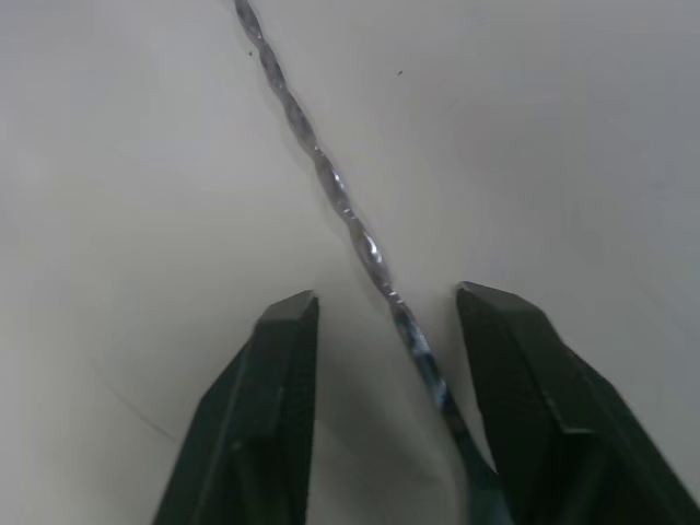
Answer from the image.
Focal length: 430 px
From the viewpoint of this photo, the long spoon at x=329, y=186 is 11.3 centimeters away.
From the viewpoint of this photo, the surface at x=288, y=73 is 12.0 centimeters away.
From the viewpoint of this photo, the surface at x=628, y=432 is 6.0 centimeters away.
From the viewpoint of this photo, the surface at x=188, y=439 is 6.1 centimeters away.
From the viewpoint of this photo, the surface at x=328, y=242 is 11.1 centimeters away.
